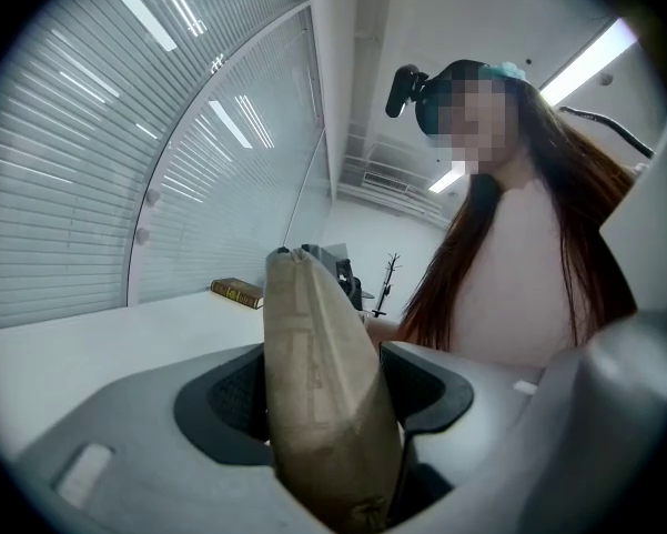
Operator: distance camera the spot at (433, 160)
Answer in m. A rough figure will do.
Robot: 2.35
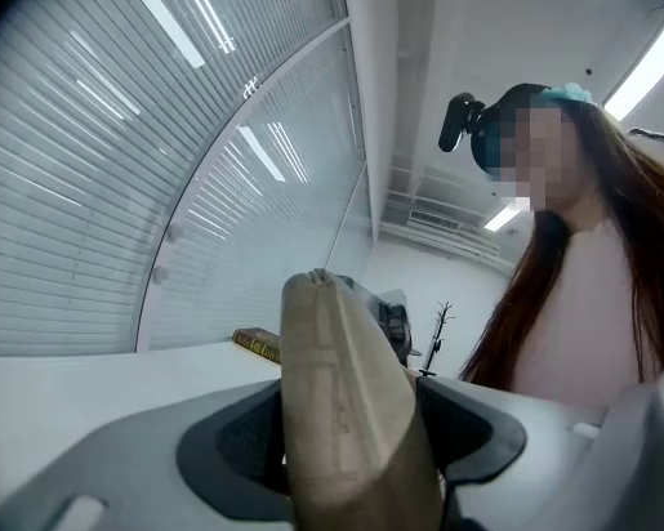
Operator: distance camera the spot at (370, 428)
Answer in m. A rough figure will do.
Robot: 0.06
